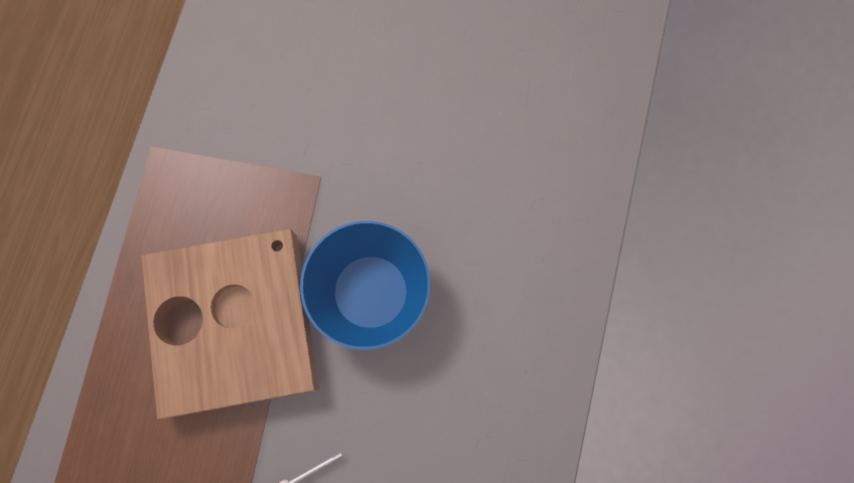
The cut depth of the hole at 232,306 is 1.5 cm.
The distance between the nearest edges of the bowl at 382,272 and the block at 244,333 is 1.4 cm.
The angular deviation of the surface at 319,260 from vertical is 18 deg.
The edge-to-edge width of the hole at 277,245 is 1.3 cm.
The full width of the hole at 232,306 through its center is 4.6 cm.
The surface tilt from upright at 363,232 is 19 deg.
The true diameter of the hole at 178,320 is 5.2 cm.
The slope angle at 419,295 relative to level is 70 deg.
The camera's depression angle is 78 deg.
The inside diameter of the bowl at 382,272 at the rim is 12.7 cm.
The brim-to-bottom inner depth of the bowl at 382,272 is 6.3 cm.
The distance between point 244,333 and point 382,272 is 16.1 cm.
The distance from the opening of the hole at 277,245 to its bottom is 2.3 cm.
